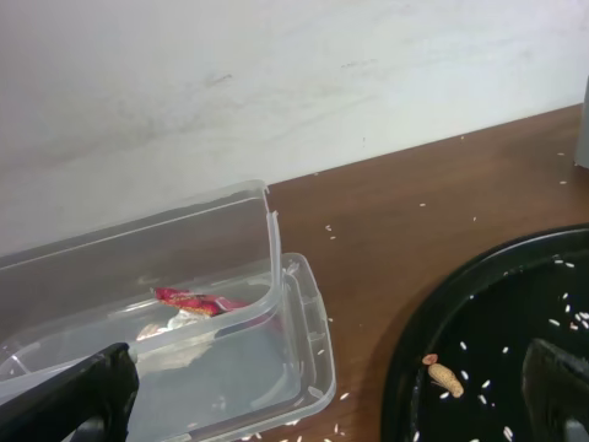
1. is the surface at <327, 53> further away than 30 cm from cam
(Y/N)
Y
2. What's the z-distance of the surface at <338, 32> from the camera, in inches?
Somewhere near 21.5 in.
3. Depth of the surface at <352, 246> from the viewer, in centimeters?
43.6 cm or so.
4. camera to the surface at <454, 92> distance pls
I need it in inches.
I'd estimate 23.3 in.
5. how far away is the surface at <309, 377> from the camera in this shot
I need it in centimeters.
Estimated at 29.2 cm.
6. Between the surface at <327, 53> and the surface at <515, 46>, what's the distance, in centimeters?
28.8 cm or so.
